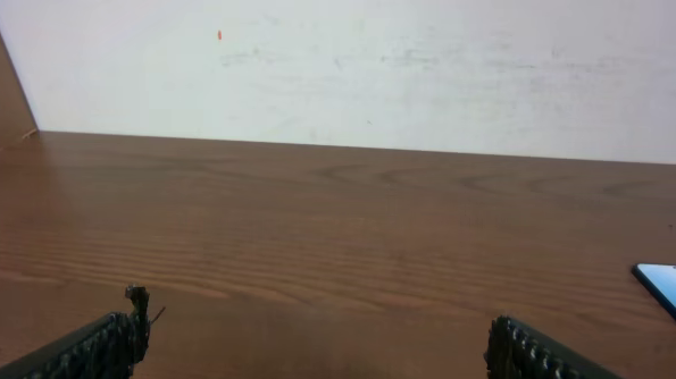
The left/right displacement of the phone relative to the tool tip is 12.8 inches to the right.
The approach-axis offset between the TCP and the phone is 8.3 inches.
